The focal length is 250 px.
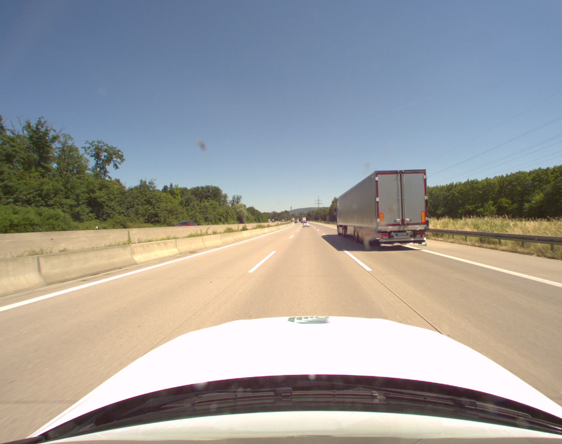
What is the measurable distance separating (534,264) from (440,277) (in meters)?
3.92

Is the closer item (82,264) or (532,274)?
(532,274)

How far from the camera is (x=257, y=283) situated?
20.9ft

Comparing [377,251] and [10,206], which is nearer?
[377,251]

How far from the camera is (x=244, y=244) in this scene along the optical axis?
18.8m

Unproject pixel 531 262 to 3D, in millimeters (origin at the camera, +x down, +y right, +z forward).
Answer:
(1288, 8119, 7510)

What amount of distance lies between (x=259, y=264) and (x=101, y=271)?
17.2ft

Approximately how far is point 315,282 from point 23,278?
7.28m

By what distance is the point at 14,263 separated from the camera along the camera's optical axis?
22.7 feet

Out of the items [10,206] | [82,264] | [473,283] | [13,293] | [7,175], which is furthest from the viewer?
[10,206]

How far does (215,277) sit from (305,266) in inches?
112

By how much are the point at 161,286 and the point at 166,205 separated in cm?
5791

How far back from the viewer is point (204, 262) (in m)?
10.6

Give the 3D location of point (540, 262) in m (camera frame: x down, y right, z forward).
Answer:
(1.28, 8.28, 7.34)

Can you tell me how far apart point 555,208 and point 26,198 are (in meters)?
121

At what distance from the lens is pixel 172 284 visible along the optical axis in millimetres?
6730

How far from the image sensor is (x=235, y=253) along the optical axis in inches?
527

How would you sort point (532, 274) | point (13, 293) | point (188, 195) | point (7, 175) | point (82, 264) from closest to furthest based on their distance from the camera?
point (532, 274) → point (13, 293) → point (82, 264) → point (7, 175) → point (188, 195)

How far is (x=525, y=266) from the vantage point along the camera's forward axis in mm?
6856

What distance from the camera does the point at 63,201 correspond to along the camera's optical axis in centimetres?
3862

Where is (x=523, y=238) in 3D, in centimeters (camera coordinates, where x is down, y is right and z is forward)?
(71, 1051, 1004)

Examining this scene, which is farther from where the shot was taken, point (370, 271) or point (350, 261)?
point (350, 261)

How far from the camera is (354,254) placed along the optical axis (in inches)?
429
